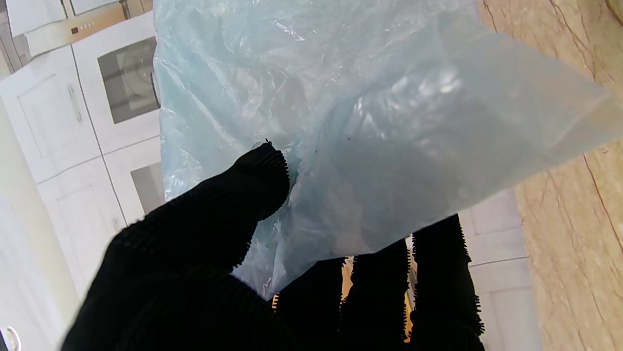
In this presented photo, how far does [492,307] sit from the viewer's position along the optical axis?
1.453 ft

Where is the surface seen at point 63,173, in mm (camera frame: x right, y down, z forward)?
(-481, -22, 525)

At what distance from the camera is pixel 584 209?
259 millimetres

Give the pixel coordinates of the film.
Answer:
[370,122]

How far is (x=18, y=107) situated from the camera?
530mm

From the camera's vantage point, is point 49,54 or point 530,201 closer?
point 530,201

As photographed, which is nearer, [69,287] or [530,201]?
[530,201]

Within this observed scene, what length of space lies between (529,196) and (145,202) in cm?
61.4

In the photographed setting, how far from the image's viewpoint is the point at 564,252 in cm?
30.7

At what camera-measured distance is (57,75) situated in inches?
19.73

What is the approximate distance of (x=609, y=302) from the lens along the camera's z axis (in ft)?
0.828

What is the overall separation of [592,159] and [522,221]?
7.27 inches

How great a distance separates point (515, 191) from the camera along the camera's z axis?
1.288ft

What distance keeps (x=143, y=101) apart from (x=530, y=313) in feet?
2.465

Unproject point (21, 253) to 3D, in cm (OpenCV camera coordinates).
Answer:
(-63.8, 15.5, 58.7)

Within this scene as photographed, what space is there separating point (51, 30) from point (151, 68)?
224mm

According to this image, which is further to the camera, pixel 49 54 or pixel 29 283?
pixel 29 283

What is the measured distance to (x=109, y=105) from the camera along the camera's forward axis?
48.7cm
